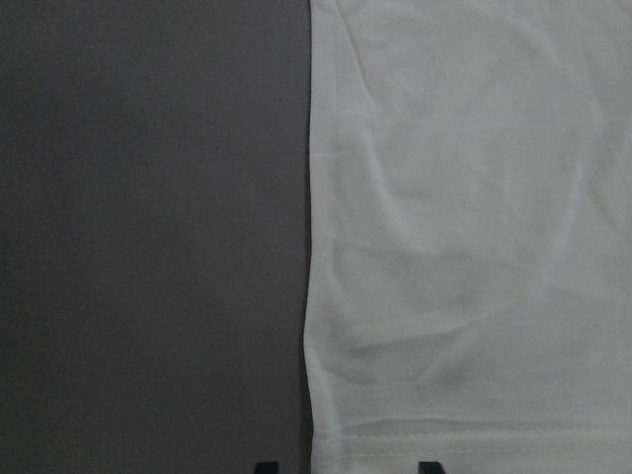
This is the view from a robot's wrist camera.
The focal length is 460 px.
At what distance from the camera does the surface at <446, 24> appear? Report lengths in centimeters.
About 18.2 centimeters
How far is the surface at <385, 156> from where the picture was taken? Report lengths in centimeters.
About 18.0 centimeters
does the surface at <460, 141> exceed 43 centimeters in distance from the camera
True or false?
False
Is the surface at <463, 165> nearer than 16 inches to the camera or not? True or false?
True
